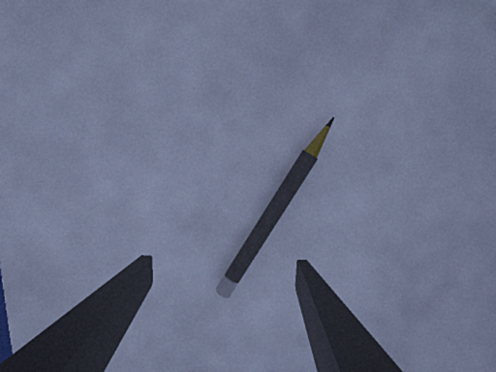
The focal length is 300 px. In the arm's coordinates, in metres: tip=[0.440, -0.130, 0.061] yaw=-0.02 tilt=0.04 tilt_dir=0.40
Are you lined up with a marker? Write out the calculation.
Marker: pixel (272, 214)
Spot straight below the gripper: (228, 220)
Gap right in the image ≈ 0.028 m
Gap up in the image ≈ 0.008 m
Image right, in the arm's axes = (cos(yaw), sin(yaw)) = (cos(-0.02), sin(-0.02)) = (1.000, -0.020)
Image up, in the arm's axes = (-sin(yaw), cos(yaw)) = (0.020, 1.000)
Move = gap right × image right + gap up × image up = 0.028 × (1.000, -0.020) + 0.008 × (0.020, 1.000) = (0.028, 0.007) m
Target = tip + move = (0.440, -0.130) + (0.028, 0.007) = (0.468, -0.123) m
Distance to move = √(0.028² + 0.007²) = 0.029 m
Lined up (within 0.02 m)? 0.029 ≥ 0.02, so no
